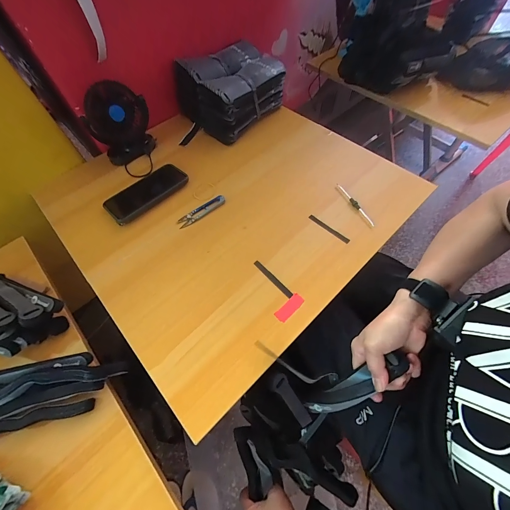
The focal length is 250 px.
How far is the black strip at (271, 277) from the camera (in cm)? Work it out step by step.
Edges: (255, 261), (291, 296)
Physical span ~ 8.2 cm
Span in pixels = sqrt((291 - 255)**2 + (296 - 261)**2) = 50 px
Depth = focal length * physical span / span in pixels = 250 * 8.2 / 50 = 41.0 cm
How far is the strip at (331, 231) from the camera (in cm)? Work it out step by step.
Edges: (309, 216), (349, 242)
Physical span ~ 8.6 cm
Span in pixels = sqrt((349 - 309)**2 + (242 - 216)**2) = 48 px
Depth = focal length * physical span / span in pixels = 250 * 8.6 / 48 = 44.8 cm
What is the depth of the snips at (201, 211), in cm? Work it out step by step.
Edges: (177, 224), (223, 196)
Physical span ~ 10.2 cm
Span in pixels = sqrt((223 - 177)**2 + (224 - 196)**2) = 54 px
Depth = focal length * physical span / span in pixels = 250 * 10.2 / 54 = 47.2 cm
